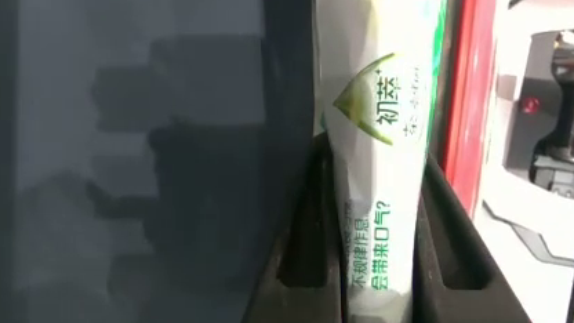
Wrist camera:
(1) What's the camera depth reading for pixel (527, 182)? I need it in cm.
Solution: Around 80.2 centimetres.
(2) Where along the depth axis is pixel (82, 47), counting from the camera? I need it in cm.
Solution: Around 16.2 centimetres.
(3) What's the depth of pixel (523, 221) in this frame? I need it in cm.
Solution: Around 81.3 centimetres.
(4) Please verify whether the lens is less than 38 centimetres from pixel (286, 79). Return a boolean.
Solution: True
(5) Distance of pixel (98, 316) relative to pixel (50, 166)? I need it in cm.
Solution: Around 5.7 centimetres.
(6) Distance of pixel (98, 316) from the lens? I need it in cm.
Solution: Around 16.7 centimetres.
